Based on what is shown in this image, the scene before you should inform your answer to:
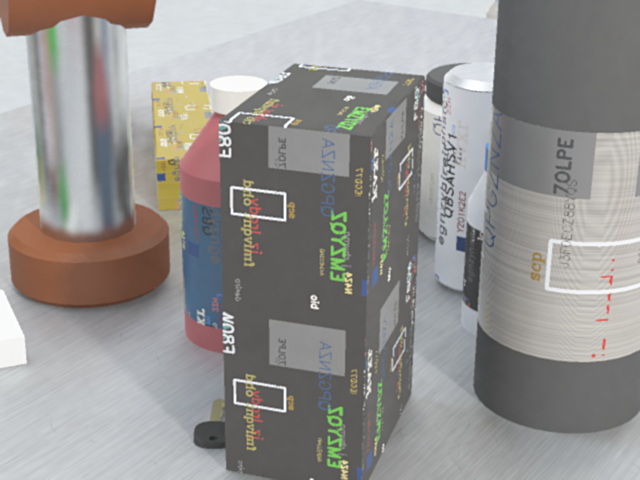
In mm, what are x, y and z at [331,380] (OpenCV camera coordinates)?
(5, 62, 554)

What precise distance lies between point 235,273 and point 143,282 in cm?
21.9

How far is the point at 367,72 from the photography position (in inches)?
23.39

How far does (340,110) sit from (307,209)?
46mm

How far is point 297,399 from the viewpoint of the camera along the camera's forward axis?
0.56m

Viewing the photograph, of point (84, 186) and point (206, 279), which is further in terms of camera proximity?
point (84, 186)

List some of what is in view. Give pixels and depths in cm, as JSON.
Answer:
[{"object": "box", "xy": [319, 269], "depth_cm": 53.5}]

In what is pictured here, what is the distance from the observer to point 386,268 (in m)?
0.56

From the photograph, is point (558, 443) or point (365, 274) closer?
point (365, 274)

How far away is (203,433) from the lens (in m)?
0.61

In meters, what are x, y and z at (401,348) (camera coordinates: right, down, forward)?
(0.040, 0.053, 0.617)

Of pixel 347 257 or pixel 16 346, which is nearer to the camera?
pixel 347 257

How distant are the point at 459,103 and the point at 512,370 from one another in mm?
177

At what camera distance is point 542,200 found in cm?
58.4

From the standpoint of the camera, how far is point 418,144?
595 mm

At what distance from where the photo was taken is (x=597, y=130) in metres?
0.56

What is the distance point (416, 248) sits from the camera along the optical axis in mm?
621

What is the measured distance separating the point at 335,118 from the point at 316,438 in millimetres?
146
